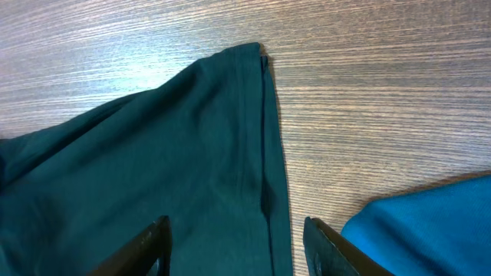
Query: If a hook dragged the blue fabric located at (x=420, y=231) horizontally until it reached the nearer side edge of the picture, would it move left or right?
Result: Right.
Query: Imagine wiping the image blank with a sideways stroke beginning at the left border. Does the cloth located at (x=171, y=152) vanish ahead of the centre point?
Result: Yes.
